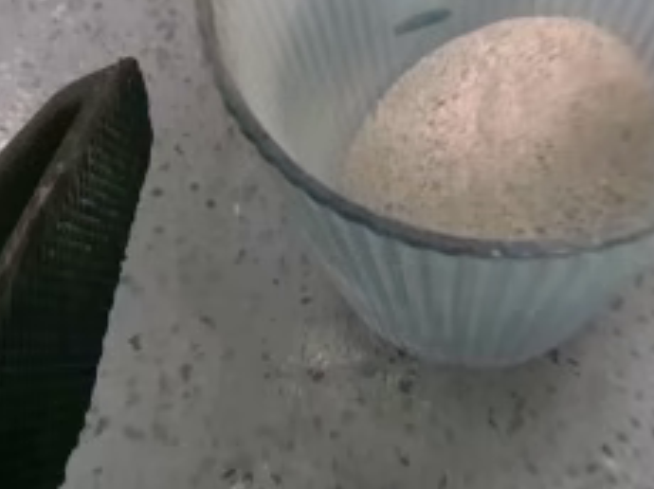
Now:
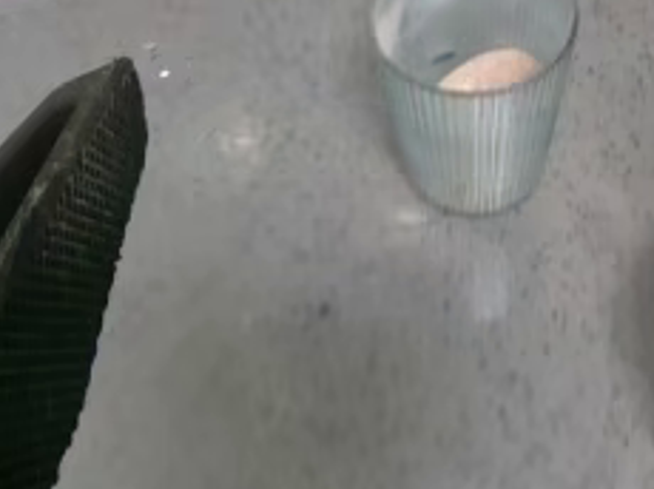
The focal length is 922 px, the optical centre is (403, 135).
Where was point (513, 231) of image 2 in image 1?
[541, 407]
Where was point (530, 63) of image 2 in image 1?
[616, 58]
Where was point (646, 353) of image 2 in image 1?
out of view
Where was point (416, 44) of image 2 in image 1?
out of view
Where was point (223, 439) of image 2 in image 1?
out of view
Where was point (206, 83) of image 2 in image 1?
out of view
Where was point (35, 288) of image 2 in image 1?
on the gripper
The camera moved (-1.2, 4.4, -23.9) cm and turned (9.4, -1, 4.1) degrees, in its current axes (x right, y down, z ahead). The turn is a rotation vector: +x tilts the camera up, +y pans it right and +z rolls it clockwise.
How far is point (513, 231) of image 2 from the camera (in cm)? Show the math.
Match in image 1: (541, 407)
Lens distortion: small
With the camera's turn undone = (541, 407) rotated by (-9.4, 1, -4.1) degrees = (593, 570)
Disparity in y = 570 - 231 = 339 px
Pixels from centre = 570 - 135 = 435 px
Depth = (focal length * move down - pixels from centre * move ahead) / disparity = (922 * 4.4 - 435 * (-23.9)) / 339 = (4056.8 - (-10396.5)) / 339 = 14453.3 / 339 = 42.6 cm
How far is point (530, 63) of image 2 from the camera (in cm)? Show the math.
Match in image 1: (616, 58)
Lens distortion: small
With the camera's turn undone = (616, 58) rotated by (-9.4, 1, -4.1) degrees = (632, 194)
Disparity in y = 194 - 63 = 131 px
Pixels from centre = 194 - 135 = 59 px
Depth = (focal length * move down - pixels from centre * move ahead) / disparity = (922 * 4.4 - 59 * (-23.9)) / 131 = (4056.8 - (-1410.1)) / 131 = 5466.9 / 131 = 41.7 cm
